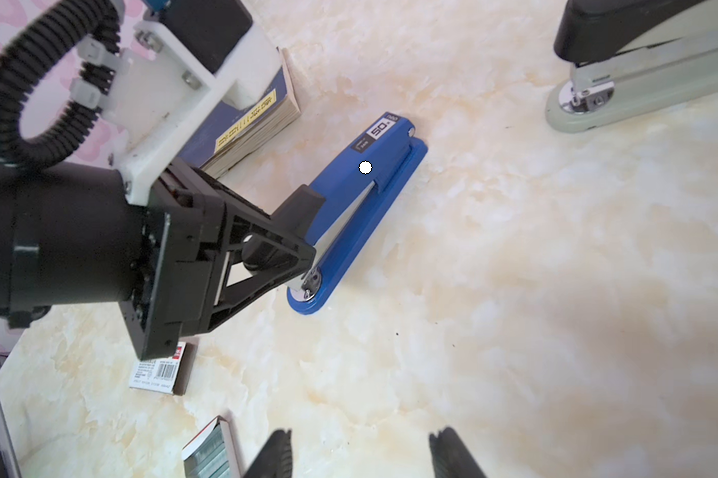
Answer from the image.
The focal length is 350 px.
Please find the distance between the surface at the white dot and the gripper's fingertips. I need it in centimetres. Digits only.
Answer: 17.1
